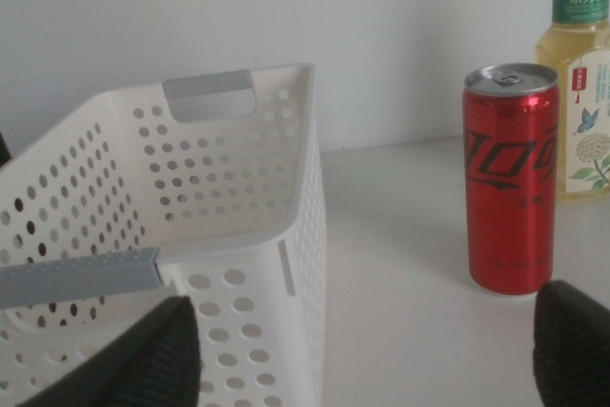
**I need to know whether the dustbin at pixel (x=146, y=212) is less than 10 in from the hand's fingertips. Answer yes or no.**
no

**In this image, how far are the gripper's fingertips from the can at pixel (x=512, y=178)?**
22.4 cm

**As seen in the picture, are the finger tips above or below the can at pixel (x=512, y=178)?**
below

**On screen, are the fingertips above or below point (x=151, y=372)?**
above

